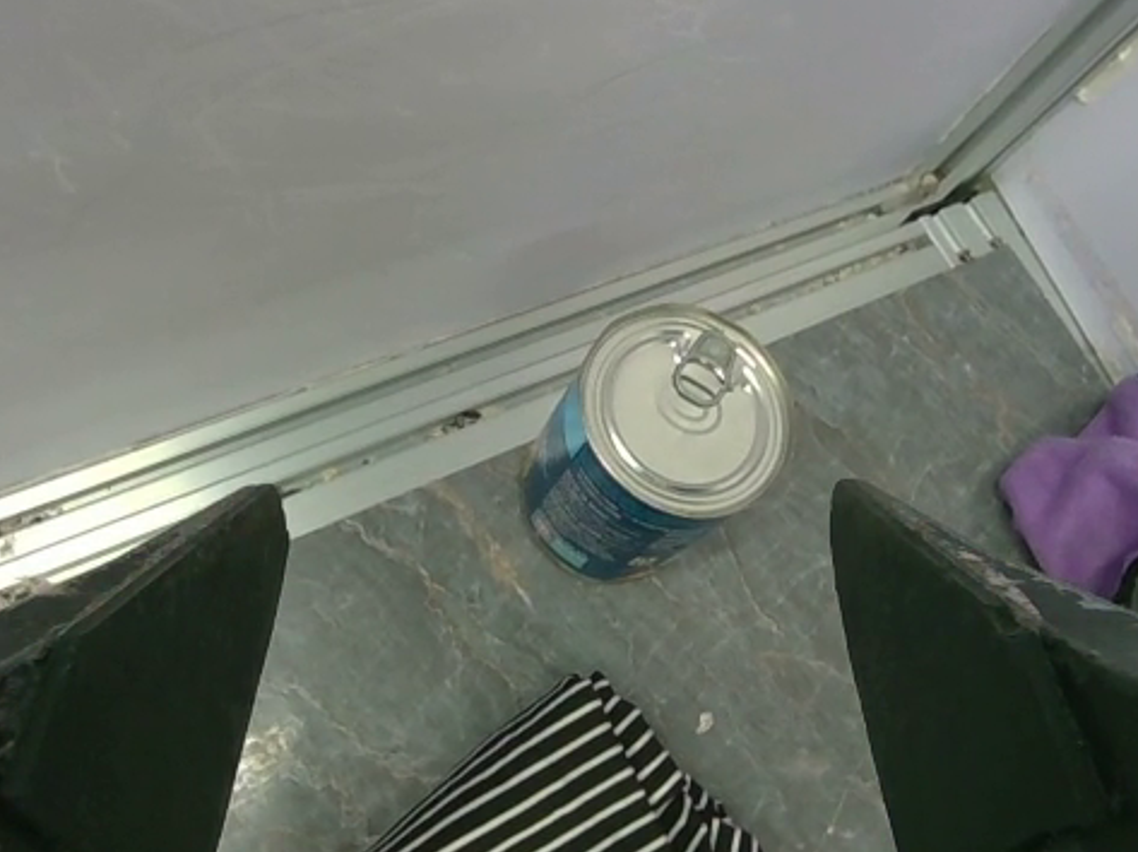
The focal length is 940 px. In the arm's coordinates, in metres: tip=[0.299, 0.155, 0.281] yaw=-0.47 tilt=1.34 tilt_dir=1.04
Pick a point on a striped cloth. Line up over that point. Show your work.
Striped cloth: pixel (566, 848)
Spot straight below the gripper: (379, 706)
Offset right in the image ~ 0.069 m
Offset up in the image ~ -0.051 m
Image right, in the arm's axes = (cos(yaw), sin(yaw)) = (cos(-0.47), sin(-0.47)) = (0.892, -0.453)
Image up, in the arm's axes = (-sin(yaw), cos(yaw)) = (0.453, 0.892)
Move = offset right * image right + offset up * image up = 0.069 * (0.892, -0.453) + (-0.051) * (0.453, 0.892) = (0.038, -0.077) m
New position = tip + move = (0.299, 0.155) + (0.038, -0.077) = (0.337, 0.078) m
Distance to move = sqrt(0.038**2 + (-0.077)**2) = 0.086 m
Lined up before the move (within 0.02 m)? 0.086 >= 0.02, so no
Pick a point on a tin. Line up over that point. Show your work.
Tin: pixel (667, 432)
Spot straight below the gripper: (379, 706)
Offset right in the image ~ 0.086 m
Offset up in the image ~ 0.086 m
Image right, in the arm's axes = (cos(yaw), sin(yaw)) = (cos(-0.47), sin(-0.47)) = (0.892, -0.453)
Image up, in the arm's axes = (-sin(yaw), cos(yaw)) = (0.453, 0.892)
Move = offset right * image right + offset up * image up = 0.086 * (0.892, -0.453) + 0.086 * (0.453, 0.892) = (0.116, 0.038) m
New position = tip + move = (0.299, 0.155) + (0.116, 0.038) = (0.415, 0.193) m
Distance to move = sqrt(0.116**2 + 0.038**2) = 0.122 m
Lined up before the move (within 0.02 m)? 0.122 >= 0.02, so no
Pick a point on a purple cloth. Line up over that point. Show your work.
Purple cloth: pixel (1100, 494)
Spot straight below the gripper: (379, 706)
Offset right in the image ~ 0.331 m
Offset up in the image ~ 0.100 m
Image right, in the arm's axes = (cos(yaw), sin(yaw)) = (cos(-0.47), sin(-0.47)) = (0.892, -0.453)
Image up, in the arm's axes = (-sin(yaw), cos(yaw)) = (0.453, 0.892)
Move = offset right * image right + offset up * image up = 0.331 * (0.892, -0.453) + 0.100 * (0.453, 0.892) = (0.341, -0.061) m
New position = tip + move = (0.299, 0.155) + (0.341, -0.061) = (0.640, 0.094) m
Distance to move = sqrt(0.341**2 + (-0.061)**2) = 0.346 m
Lined up before the move (within 0.02 m)? 0.346 >= 0.02, so no
